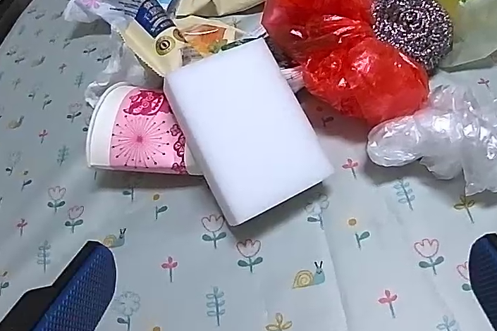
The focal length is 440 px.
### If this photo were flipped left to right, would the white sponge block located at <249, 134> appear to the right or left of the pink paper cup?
left

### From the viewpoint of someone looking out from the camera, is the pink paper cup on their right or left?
left

